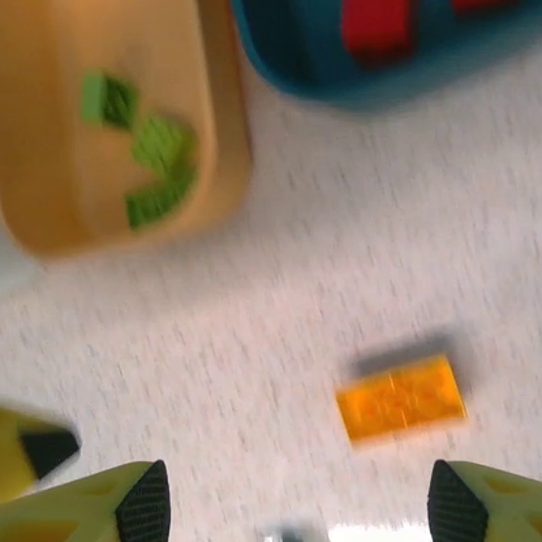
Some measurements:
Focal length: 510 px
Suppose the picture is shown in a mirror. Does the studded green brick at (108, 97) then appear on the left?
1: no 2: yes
1: no

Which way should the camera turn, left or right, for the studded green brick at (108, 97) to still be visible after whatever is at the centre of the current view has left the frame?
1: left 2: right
1: left

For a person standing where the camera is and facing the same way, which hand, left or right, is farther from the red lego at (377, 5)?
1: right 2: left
2: left

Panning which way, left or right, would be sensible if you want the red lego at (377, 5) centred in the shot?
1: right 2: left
1: right

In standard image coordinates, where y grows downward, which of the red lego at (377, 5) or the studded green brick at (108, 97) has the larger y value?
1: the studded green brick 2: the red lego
1: the studded green brick

